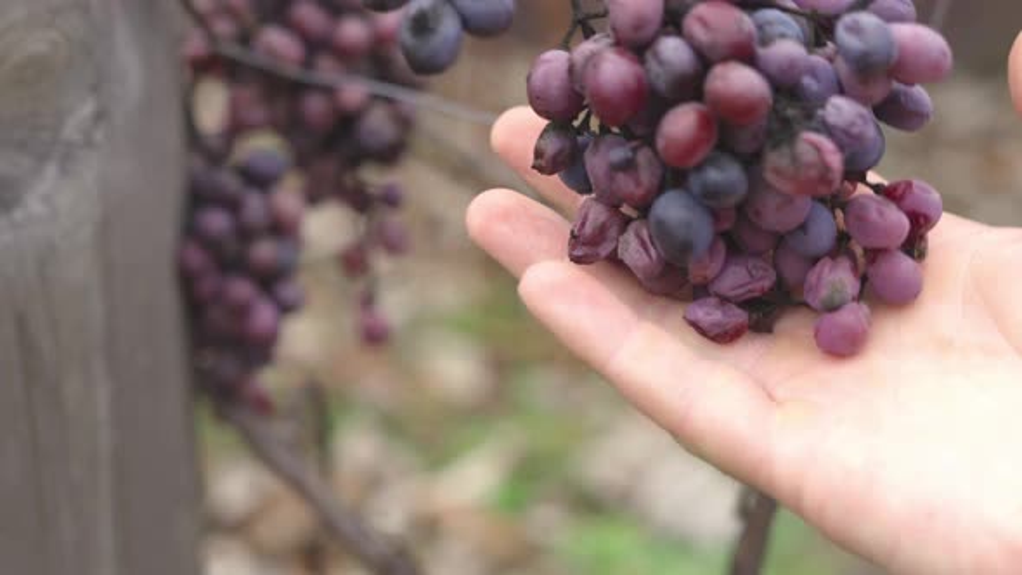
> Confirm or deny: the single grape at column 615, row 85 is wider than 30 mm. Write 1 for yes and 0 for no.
0
